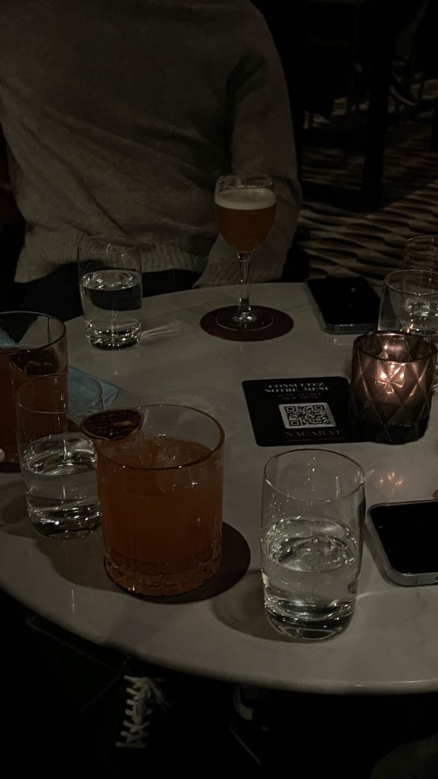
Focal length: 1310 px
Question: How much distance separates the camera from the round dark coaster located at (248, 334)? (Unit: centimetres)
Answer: Around 123.0 centimetres.

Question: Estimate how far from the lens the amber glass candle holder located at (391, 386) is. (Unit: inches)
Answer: Around 40.9 inches.

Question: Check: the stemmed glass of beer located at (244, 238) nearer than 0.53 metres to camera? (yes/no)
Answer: No.

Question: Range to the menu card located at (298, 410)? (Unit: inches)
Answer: Around 43.0 inches.

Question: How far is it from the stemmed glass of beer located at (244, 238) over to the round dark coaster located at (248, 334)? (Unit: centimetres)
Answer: Around 9.5 centimetres.

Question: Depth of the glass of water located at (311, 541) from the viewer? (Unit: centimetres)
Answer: Around 89.8 centimetres.

